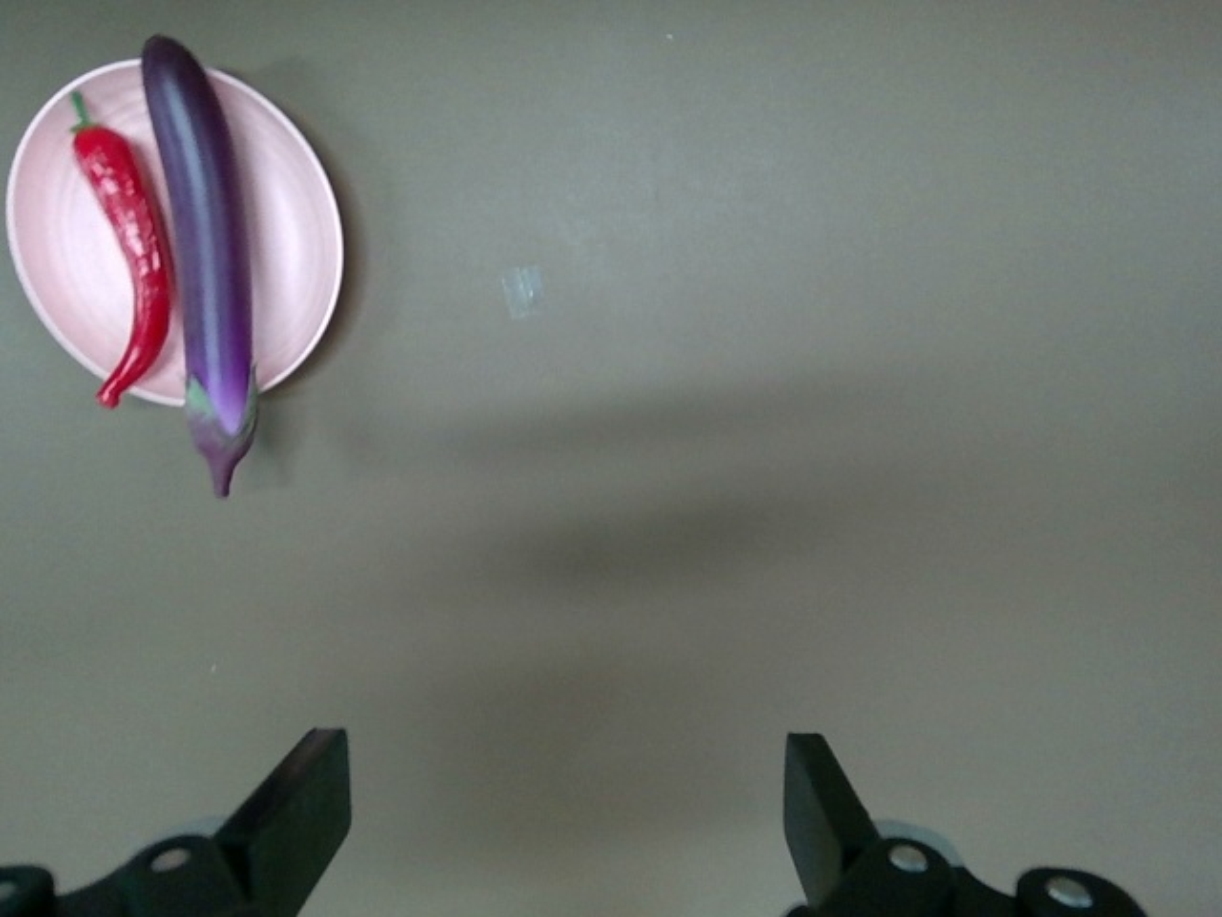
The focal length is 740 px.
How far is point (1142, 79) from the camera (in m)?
0.438
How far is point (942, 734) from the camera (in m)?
0.534
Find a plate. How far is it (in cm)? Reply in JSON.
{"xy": [69, 262], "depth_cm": 45.5}
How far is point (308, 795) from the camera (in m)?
0.129
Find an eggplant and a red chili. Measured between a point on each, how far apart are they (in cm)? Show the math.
Eggplant: at (193, 134), depth ≈ 39.9 cm
Red chili: at (104, 153), depth ≈ 42.0 cm
Offset in the image plane ≈ 6.3 cm
Depth offset = 42.0 - 39.9 = 2.1 cm
Straight-line distance = √(offset in the image plane² + depth offset²) = √(6.3² + 2.1²) = 6.6 cm
